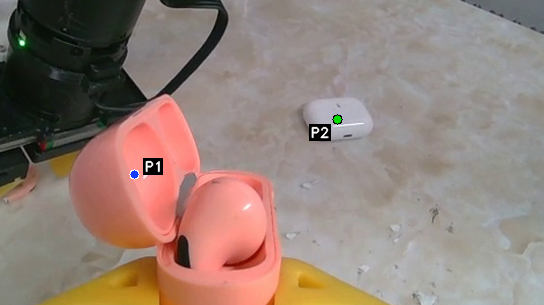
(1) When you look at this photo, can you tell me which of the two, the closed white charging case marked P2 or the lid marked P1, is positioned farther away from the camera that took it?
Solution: The closed white charging case.
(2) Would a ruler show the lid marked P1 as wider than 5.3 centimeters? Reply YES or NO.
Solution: NO.
